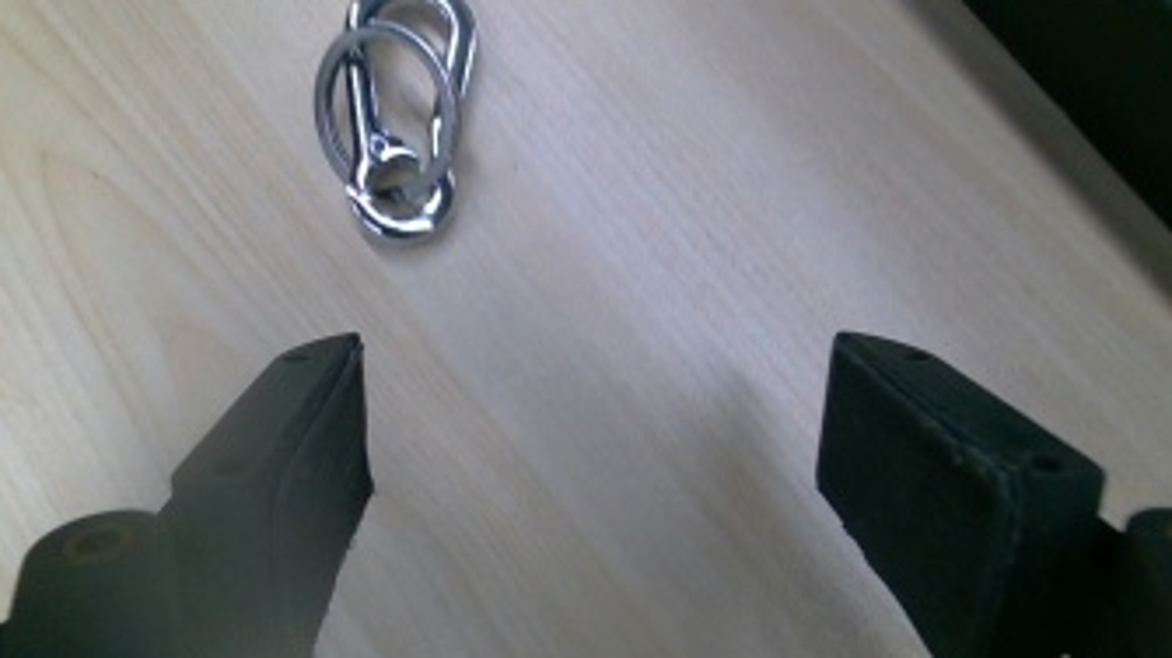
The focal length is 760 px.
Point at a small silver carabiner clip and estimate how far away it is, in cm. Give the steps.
Position in the image: (400, 211)
Opposite edges: (318, 92), (460, 113)
Apparent span = √((460 - 318)² + (113 - 92)²) = 144 px
Physical span ≈ 2.6 cm
Depth = focal length × physical span / apparent span = 760 × 2.6 / 144 = 13.7 cm
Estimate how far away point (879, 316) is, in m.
0.129
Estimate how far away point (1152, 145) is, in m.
0.119
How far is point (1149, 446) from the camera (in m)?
0.124
